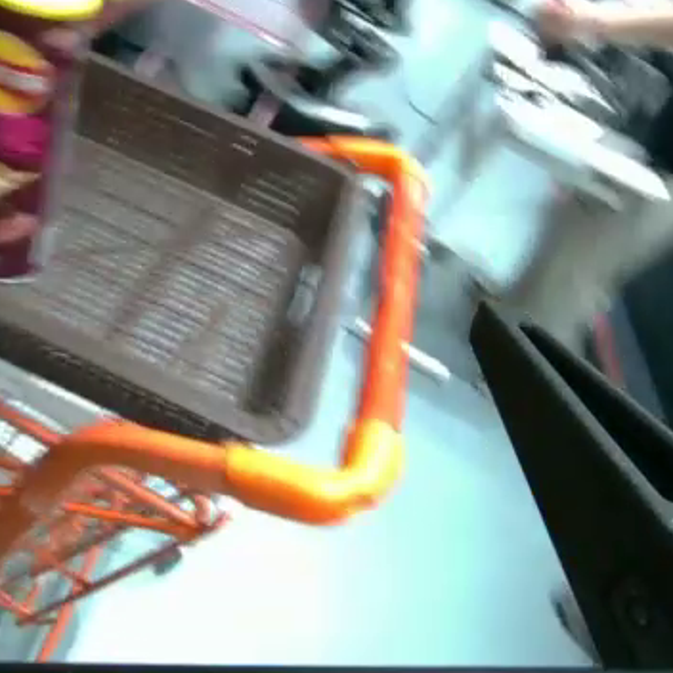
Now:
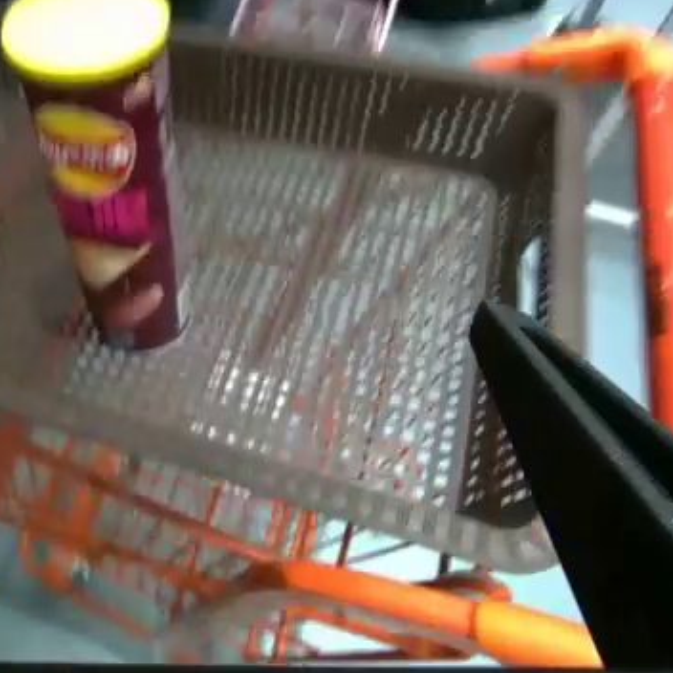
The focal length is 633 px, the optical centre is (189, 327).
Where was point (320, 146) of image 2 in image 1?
[178, 181]
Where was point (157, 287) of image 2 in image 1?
[33, 217]
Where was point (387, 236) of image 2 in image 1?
[217, 249]
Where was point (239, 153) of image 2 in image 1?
[115, 162]
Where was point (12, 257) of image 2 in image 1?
out of view
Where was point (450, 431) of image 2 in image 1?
[234, 384]
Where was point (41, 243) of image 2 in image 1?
out of view
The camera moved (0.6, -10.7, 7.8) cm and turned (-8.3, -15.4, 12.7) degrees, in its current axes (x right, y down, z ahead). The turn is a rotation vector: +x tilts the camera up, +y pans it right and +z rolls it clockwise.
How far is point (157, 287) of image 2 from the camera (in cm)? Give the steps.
Same point in image 1: (33, 217)
Lens distortion: small
With the camera's turn undone = (33, 217) rotated by (8.3, 15.4, -12.7) degrees = (173, 144)
Shift in y = 144 - 287 = -143 px
Pixels from centre = 144 - 327 = -183 px
Depth = (focal length · move down - pixels from centre · move ahead) / shift = (633 · (-10.7) - (-183) · 7.8) / (-143) = (-6773.1 - (-1427.4)) / (-143) = -5345.7 / (-143) = 37.4 cm
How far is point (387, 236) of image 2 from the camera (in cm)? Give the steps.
Same point in image 1: (217, 249)
Lens distortion: small
With the camera's turn undone = (217, 249) rotated by (8.3, 15.4, -12.7) degrees = (366, 123)
Shift in y = 123 - 236 = -113 px
Pixels from centre = 123 - 327 = -204 px
Depth = (focal length · move down - pixels from centre · move ahead) / shift = (633 · (-10.7) - (-204) · 7.8) / (-113) = (-6773.1 - (-1591.2)) / (-113) = -5181.9 / (-113) = 45.9 cm
